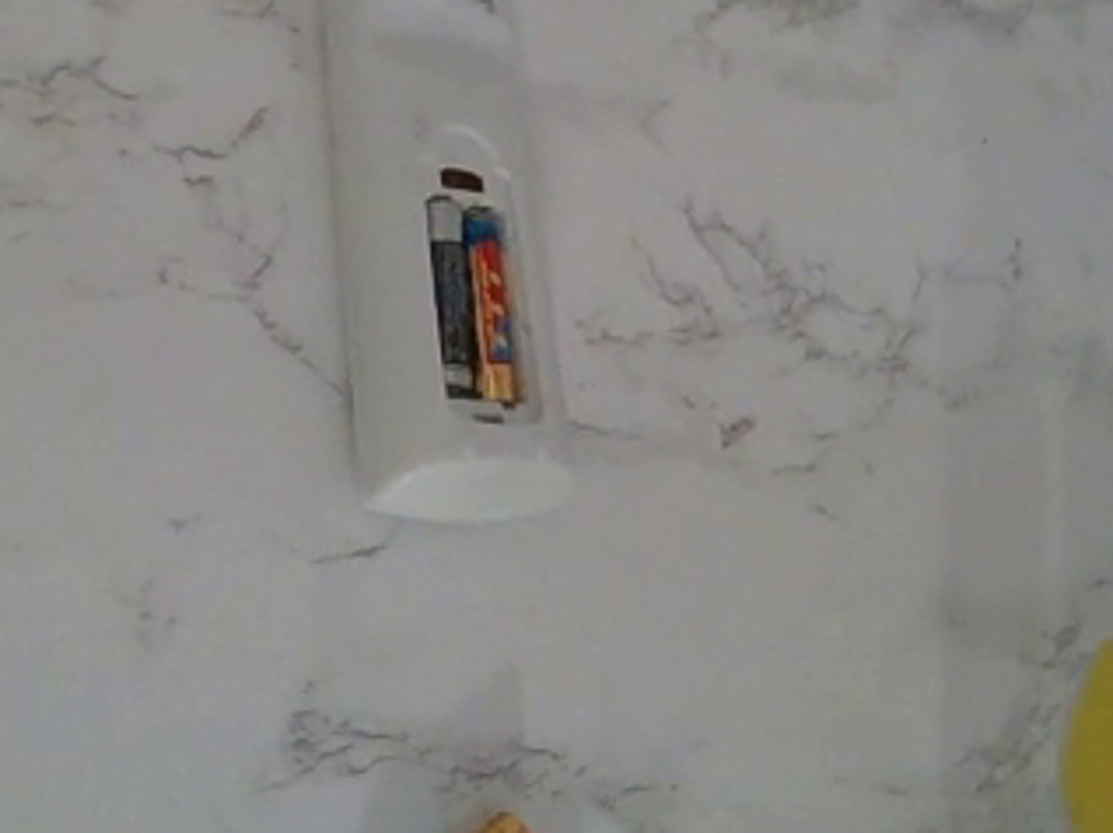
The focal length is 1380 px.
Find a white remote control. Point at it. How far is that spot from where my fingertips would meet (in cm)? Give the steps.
Where the fingertips would meet: pixel (380, 697), depth ~ 9.5 cm
White remote control: pixel (432, 124), depth ~ 31.1 cm
Forward = object depth - fingertip depth = 31.1 - 9.5 = 21.6 cm
Right of the fingertips ~ 1.4 cm
Down from the fingertips ~ -6.3 cm
Straight-line distance = sqrt(forward**2 + right**2 + down**2) = sqrt(21.6**2 + 1.4**2 + (-6.3)**2) = 22.5 cm
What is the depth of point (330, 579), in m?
0.283
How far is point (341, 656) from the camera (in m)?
0.278
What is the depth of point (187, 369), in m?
0.282
